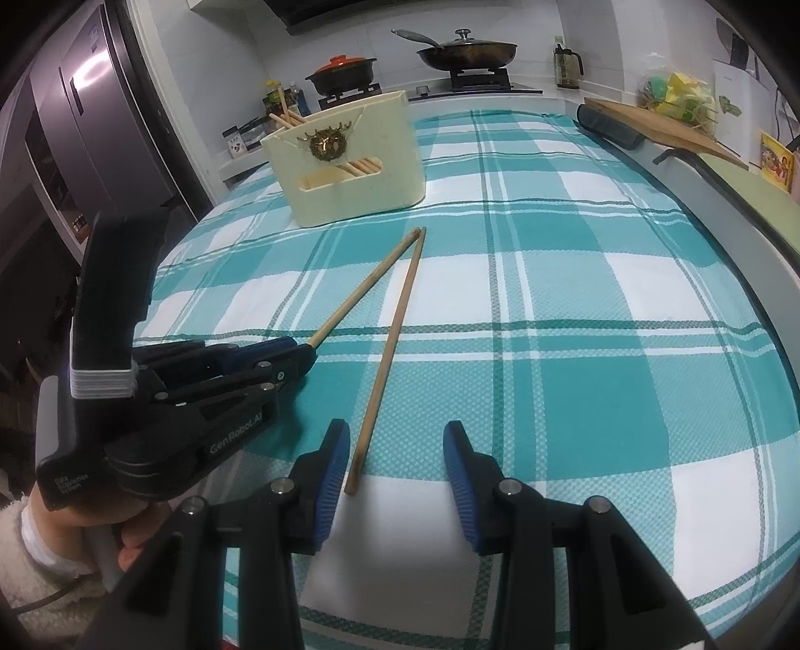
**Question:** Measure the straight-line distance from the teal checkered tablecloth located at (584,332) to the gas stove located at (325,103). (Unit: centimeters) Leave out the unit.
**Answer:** 106.5

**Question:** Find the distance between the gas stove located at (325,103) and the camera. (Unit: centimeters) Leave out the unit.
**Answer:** 77.0

